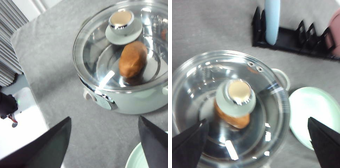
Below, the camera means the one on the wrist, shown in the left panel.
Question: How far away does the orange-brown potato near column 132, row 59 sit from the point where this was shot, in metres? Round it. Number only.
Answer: 0.34

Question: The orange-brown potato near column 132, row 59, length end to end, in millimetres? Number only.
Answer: 92

